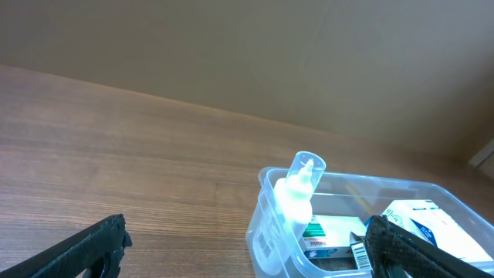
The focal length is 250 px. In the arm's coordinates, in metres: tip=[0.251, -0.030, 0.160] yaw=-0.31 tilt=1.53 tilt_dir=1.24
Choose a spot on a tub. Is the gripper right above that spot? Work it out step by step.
Tub: pixel (266, 227)
Going straight down, the gripper lands: below the picture
Error right in the picture ≈ 0.059 m
Error up in the picture ≈ 0.115 m
Picture right, in the arm's axes = (cos(yaw), sin(yaw)) = (cos(-0.31), sin(-0.31)) = (0.952, -0.305)
Picture up, in the arm's axes = (-sin(yaw), cos(yaw)) = (0.305, 0.952)
Move = error right · picture right + error up · picture up = 0.059 · (0.952, -0.305) + 0.115 · (0.305, 0.952) = (0.091, 0.091) m
New position = tip + move = (0.251, -0.030) + (0.091, 0.091) = (0.342, 0.061) m
Distance to move = √(0.091² + 0.091²) = 0.129 m
Lined up (within 0.02 m)? 0.129 ≥ 0.02, so no
